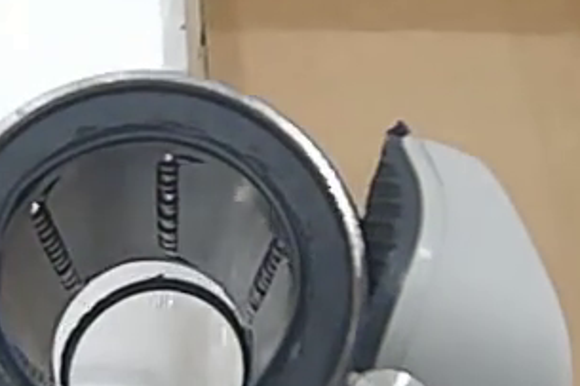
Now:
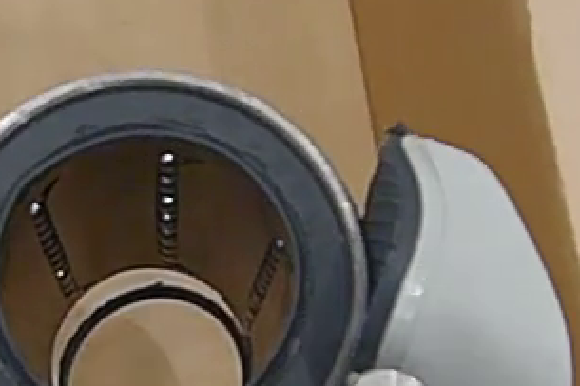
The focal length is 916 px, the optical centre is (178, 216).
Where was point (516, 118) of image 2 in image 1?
out of view
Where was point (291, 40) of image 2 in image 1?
out of view
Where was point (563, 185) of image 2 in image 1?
out of view
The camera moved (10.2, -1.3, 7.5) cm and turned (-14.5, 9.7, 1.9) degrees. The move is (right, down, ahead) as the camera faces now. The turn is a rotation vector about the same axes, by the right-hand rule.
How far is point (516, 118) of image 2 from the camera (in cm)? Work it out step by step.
Match in image 1: out of view, so can't triangulate
Depth ≈ 20.3 cm
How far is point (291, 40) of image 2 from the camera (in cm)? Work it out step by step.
Match in image 1: out of view, so can't triangulate
Depth ≈ 26.0 cm
